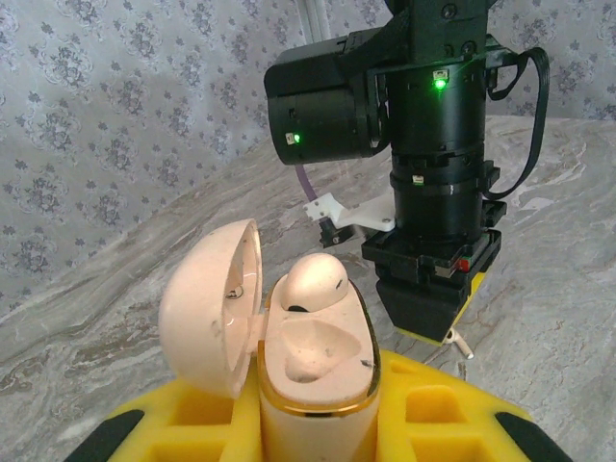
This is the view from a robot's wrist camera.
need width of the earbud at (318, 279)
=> Roughly 0.6 inches
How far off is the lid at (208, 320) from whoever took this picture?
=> Roughly 2.3 inches
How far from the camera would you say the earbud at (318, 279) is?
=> Roughly 3.3 inches
